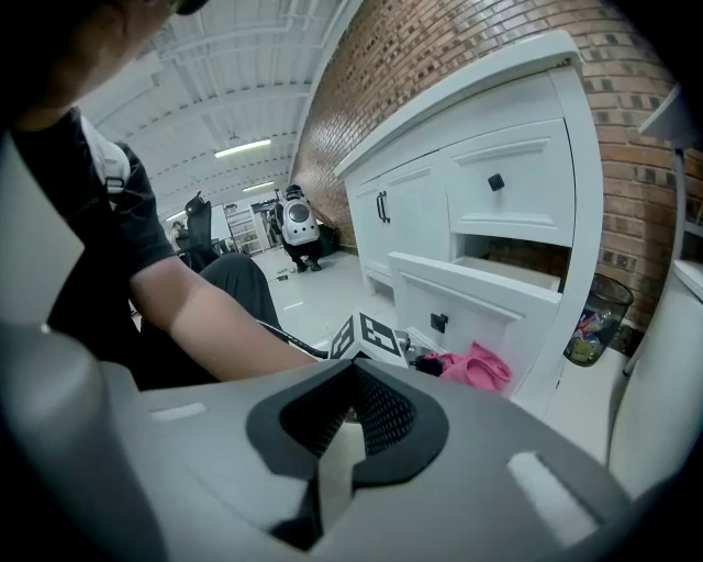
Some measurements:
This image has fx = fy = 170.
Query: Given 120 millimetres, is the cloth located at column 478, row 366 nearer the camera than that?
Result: no
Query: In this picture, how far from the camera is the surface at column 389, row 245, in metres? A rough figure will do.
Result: 0.70 metres
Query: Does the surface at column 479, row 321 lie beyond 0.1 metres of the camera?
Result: yes
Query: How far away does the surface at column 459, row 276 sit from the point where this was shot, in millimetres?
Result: 203 millimetres
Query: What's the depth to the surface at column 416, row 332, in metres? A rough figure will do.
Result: 0.35 metres
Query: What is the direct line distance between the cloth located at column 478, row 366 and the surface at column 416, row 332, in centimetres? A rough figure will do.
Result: 19 centimetres
